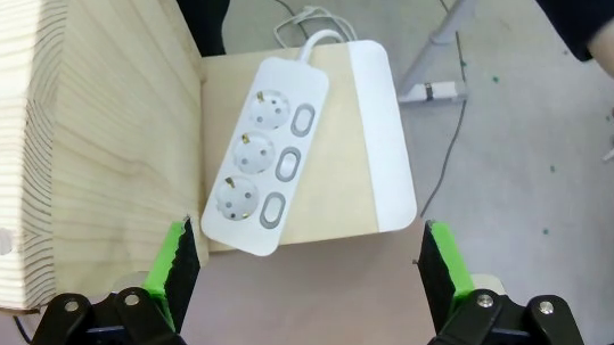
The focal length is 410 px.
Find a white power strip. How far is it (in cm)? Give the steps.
Position in the image: (261, 170)
Endpoints: (234, 246), (296, 60)
Apparent size = √((296 − 234)² + (246 − 60)²) = 196 px
Actual size ≈ 17.6 cm
Distance from the camera = focal length × actual size / apparent size = 410 × 17.6 / 196 = 36.8 cm
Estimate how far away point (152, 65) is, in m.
0.245
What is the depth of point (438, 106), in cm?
141.8
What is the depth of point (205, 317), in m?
0.395
